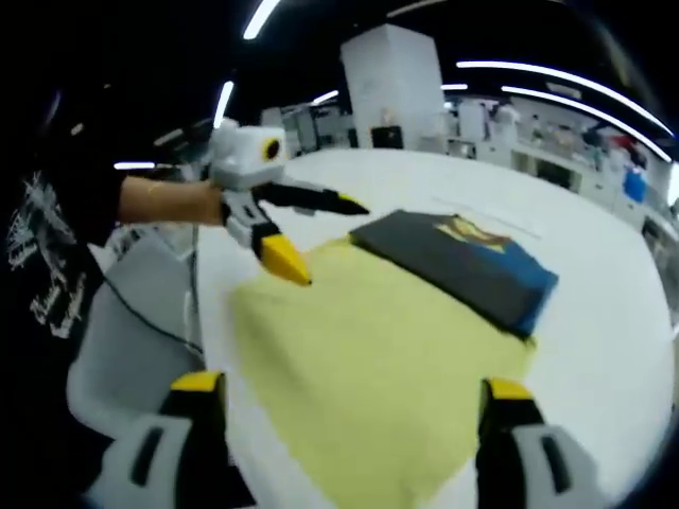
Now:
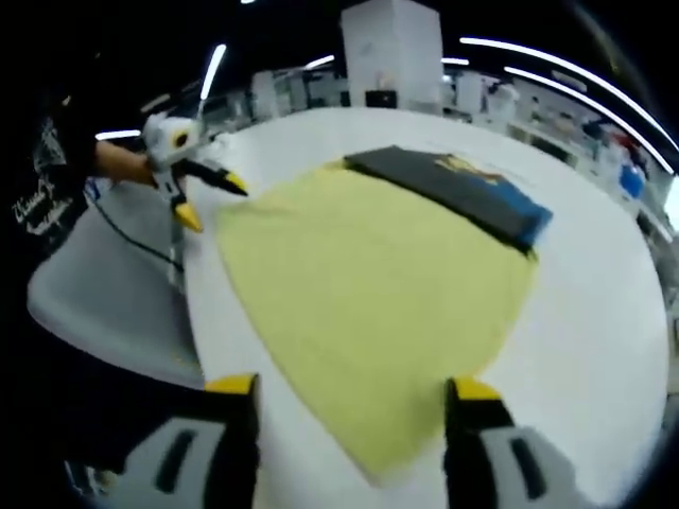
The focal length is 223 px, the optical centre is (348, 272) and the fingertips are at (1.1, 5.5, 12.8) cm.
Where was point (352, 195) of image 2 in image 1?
[356, 281]
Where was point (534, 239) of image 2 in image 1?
[534, 321]
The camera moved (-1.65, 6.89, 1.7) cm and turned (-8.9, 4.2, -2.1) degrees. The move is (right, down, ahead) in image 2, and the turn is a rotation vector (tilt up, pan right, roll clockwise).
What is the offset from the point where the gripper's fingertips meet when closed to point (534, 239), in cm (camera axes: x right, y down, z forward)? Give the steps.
Match in image 1: (534, 321)
Lens distortion: too large to triangulate
Depth ≈ 18.6 cm
Right of the camera ≈ 21.1 cm
Down from the camera ≈ -3.8 cm
From the fingertips = (right, down, depth) - fingertips = (21.1, -3.8, 18.6) - (1.1, 5.5, 12.8) = (20.0, -9.3, 5.8) cm
If I closed now, would that point be between the fingertips? no
